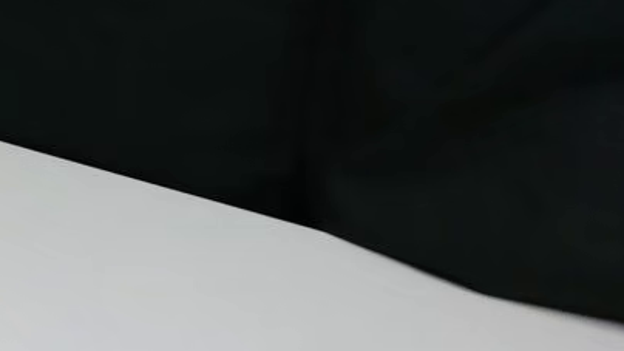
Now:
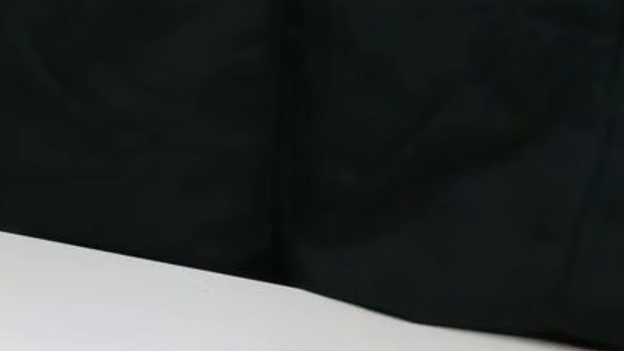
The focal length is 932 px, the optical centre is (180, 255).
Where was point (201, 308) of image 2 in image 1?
[192, 252]
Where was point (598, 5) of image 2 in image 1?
out of view
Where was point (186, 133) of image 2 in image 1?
[188, 8]
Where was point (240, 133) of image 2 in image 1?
[263, 13]
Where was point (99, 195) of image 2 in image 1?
[65, 85]
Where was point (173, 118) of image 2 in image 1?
out of view
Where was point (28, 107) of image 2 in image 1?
out of view
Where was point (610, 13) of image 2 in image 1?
out of view
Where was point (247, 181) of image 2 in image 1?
[267, 82]
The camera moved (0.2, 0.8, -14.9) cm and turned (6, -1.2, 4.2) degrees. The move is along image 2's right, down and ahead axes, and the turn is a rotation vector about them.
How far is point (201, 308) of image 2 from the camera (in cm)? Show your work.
In image 1: (192, 252)
Lens distortion: small
Without the rotation = (192, 252) rotated by (-6, 1.2, -4.2) degrees = (215, 348)
Disparity in y = 348 − 308 = 40 px
Pixels from centre = 348 − 255 = 93 px
Depth = (focal length × move down − pixels from centre × move ahead) ÷ disparity = (932 × 0.8 − 93 × (-14.9)) ÷ 40 = (745.6 − (-1385.7)) ÷ 40 = 2131.3 ÷ 40 = 53.3 cm
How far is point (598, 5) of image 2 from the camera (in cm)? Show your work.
In image 1: out of view, so can't triangulate
Depth by eye ≈ 46.0 cm
